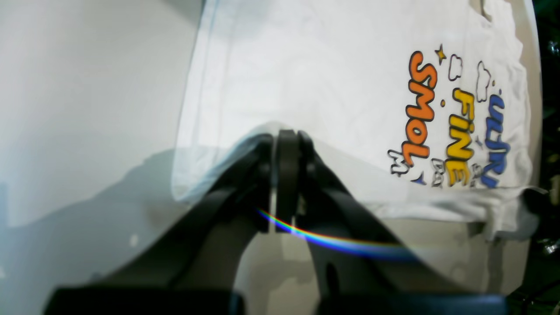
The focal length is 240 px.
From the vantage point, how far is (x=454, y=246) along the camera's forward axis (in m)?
0.356

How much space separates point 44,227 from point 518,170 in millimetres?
768

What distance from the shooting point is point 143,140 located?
16.4 cm

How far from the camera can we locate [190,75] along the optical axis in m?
0.181

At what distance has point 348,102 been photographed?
0.264 meters

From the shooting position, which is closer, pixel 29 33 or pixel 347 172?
pixel 29 33

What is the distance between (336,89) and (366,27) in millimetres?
98

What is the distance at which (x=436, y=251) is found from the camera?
32.8 cm

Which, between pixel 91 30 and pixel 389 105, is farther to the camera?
pixel 389 105

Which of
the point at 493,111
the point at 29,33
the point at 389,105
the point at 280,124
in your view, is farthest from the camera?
the point at 493,111

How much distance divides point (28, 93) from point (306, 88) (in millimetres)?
201

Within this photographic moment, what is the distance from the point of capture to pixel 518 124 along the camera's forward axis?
0.535 meters

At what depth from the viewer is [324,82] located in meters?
0.248

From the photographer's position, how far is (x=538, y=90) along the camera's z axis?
2.040 ft

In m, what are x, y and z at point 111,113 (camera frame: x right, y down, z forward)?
(-0.114, -0.030, 0.156)

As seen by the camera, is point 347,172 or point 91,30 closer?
point 91,30

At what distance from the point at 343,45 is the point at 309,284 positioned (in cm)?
25.4

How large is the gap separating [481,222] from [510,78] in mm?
354

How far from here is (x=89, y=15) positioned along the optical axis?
0.151 m

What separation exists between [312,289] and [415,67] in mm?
318

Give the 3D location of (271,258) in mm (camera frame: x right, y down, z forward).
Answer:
(-12, 88, 211)

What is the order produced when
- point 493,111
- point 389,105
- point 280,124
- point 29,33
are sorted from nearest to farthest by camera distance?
point 29,33
point 280,124
point 389,105
point 493,111

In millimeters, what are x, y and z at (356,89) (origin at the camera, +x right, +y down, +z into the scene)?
(82, -81, 271)
